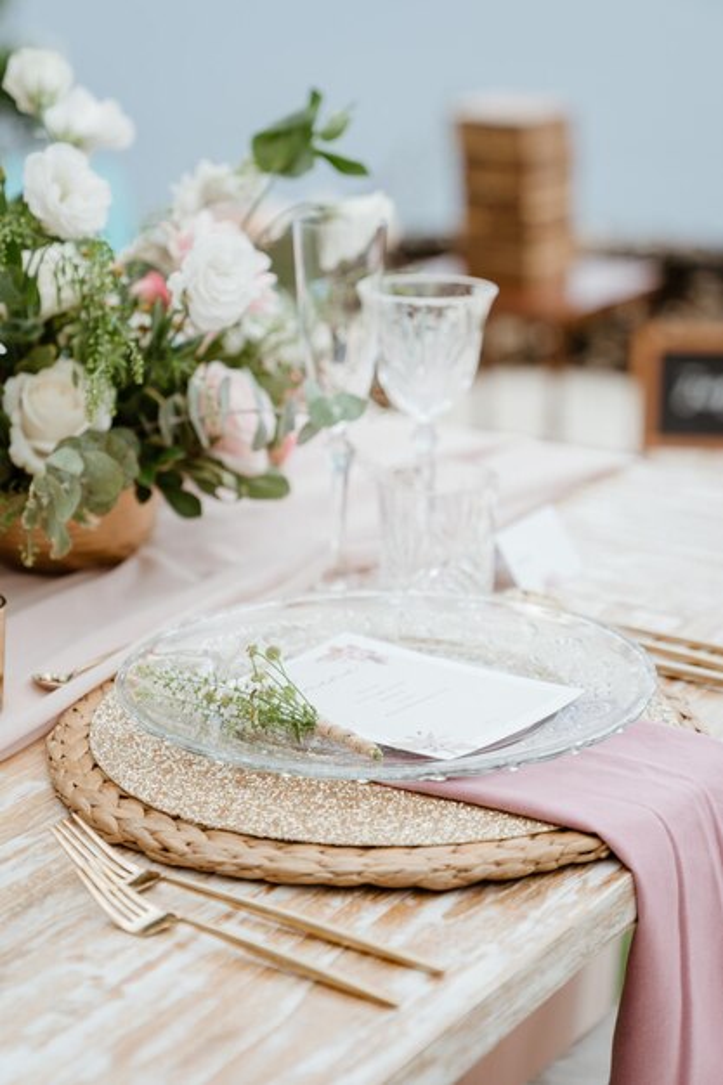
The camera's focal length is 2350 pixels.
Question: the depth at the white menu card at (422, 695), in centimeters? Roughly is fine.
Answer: 120cm

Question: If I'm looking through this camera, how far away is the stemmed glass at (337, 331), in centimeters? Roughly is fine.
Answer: 144cm

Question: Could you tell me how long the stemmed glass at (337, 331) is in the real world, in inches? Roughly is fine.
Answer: 9in

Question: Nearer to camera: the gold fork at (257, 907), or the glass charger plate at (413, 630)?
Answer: the gold fork

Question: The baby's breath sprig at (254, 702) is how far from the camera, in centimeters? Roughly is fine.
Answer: 117cm

